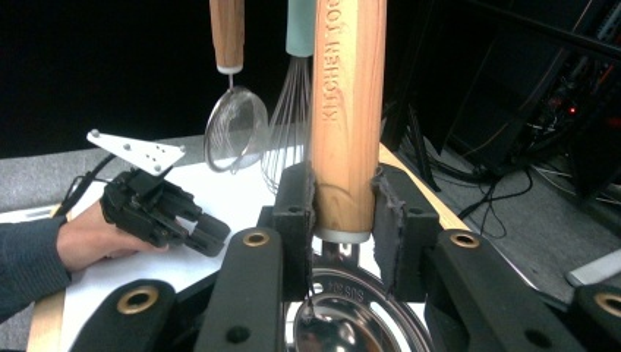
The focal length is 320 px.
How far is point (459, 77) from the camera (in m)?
1.404
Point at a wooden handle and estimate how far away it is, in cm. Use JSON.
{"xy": [350, 24], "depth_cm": 9.2}
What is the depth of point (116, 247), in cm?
34.6
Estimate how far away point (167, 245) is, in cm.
34.6
